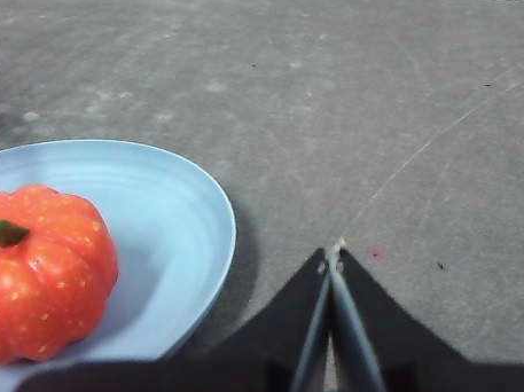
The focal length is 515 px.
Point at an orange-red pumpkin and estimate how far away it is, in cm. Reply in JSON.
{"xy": [28, 274], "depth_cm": 20.1}
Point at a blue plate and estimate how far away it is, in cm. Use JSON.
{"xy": [174, 220], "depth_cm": 30.5}
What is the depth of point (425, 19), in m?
0.627
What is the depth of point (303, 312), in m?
0.094
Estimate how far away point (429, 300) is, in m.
0.270
